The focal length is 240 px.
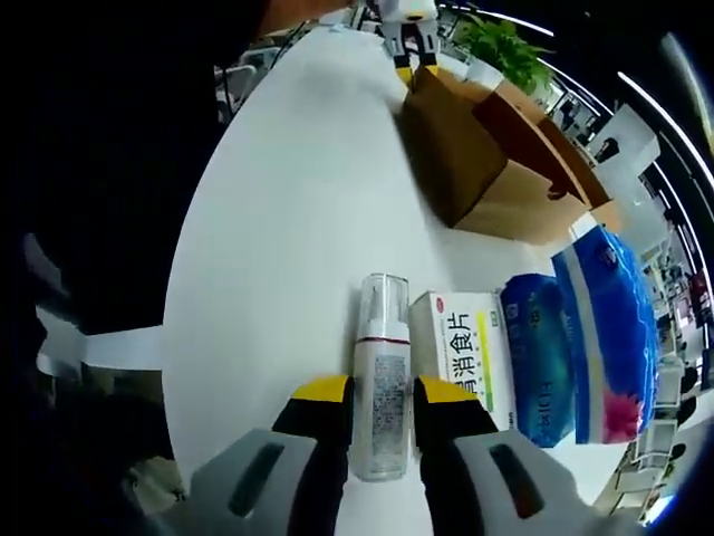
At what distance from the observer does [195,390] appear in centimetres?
10.6

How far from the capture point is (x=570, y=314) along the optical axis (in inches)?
4.41

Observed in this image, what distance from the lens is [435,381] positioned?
98 mm

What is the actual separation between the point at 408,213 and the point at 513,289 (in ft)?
0.382

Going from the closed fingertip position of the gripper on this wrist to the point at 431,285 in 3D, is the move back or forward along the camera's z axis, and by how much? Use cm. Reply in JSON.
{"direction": "forward", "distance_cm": 5.9}

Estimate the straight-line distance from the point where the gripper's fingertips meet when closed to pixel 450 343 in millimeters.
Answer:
39

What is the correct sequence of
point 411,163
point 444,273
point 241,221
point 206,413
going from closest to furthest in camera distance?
point 206,413 → point 241,221 → point 444,273 → point 411,163

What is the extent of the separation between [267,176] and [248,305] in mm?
123

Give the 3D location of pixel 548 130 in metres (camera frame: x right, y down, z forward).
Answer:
(0.376, -0.308, 0.334)

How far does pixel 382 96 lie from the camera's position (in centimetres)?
33.3

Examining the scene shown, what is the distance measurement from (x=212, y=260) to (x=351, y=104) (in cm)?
30.1

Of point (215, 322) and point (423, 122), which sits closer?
point (215, 322)

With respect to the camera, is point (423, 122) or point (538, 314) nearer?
point (538, 314)

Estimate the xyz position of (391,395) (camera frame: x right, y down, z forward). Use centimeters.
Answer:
(0.8, 5.8, 10.0)

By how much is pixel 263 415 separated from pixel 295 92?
1.373ft

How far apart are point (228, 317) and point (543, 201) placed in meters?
0.279

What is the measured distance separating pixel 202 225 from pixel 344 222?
124 millimetres

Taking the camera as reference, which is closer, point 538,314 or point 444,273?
point 538,314

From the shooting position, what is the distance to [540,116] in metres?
0.331

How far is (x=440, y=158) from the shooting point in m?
0.235

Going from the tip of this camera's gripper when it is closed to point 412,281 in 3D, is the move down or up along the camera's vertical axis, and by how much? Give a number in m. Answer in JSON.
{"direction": "up", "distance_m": 0.048}

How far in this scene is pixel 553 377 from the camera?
0.378 feet

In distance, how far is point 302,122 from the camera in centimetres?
24.3

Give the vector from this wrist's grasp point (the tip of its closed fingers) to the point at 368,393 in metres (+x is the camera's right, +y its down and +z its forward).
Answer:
(-0.014, 0.001, -0.029)

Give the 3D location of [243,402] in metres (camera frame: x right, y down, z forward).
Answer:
(-0.082, 0.082, 0.115)

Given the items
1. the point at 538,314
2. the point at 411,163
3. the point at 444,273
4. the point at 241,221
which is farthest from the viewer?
the point at 411,163

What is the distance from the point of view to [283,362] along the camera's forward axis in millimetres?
134
